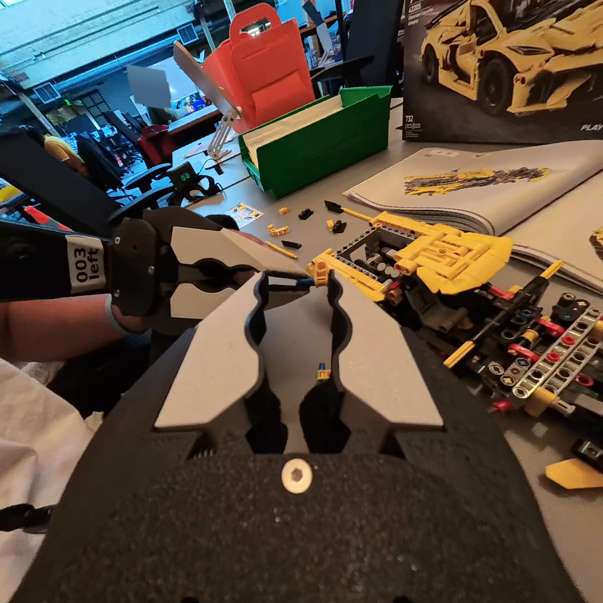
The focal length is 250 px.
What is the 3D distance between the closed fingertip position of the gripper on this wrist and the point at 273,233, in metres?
0.28

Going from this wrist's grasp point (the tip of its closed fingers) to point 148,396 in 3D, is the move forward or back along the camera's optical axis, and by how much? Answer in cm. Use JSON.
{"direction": "back", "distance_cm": 8.3}

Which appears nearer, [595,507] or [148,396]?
[148,396]

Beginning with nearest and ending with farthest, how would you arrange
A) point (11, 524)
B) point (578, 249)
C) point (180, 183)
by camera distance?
1. point (11, 524)
2. point (578, 249)
3. point (180, 183)

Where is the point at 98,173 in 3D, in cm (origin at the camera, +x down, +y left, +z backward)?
(-166.6, 263.8, -329.3)

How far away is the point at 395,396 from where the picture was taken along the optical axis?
0.07 meters

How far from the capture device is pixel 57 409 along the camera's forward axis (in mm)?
252

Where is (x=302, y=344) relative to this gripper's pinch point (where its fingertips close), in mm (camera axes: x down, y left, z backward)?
(58, -2, -96)

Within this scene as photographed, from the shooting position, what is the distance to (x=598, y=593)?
0.356 feet

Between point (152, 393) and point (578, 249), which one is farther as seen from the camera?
point (578, 249)

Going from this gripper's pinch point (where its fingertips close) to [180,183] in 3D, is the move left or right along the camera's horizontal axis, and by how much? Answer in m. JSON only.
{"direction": "left", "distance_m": 0.387}

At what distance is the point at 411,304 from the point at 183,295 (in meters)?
0.17

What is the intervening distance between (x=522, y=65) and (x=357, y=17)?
1.26 meters

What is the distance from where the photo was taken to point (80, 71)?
478.2cm

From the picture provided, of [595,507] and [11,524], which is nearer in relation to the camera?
[595,507]

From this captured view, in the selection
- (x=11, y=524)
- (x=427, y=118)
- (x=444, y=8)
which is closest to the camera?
(x=11, y=524)

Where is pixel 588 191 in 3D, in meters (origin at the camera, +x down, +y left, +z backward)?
(-0.110, -0.285, -0.251)

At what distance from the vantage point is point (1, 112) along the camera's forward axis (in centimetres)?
471.3

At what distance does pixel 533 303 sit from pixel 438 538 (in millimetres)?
212

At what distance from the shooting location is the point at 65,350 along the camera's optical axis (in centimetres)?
32.3

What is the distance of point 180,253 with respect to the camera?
0.573ft

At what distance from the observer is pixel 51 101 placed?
4881 mm

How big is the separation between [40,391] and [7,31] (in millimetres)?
7506

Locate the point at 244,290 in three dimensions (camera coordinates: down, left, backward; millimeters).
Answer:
(-5, 26, -115)

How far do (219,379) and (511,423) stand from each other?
7.24 inches

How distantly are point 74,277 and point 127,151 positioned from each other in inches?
237.81

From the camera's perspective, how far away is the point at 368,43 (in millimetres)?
1075
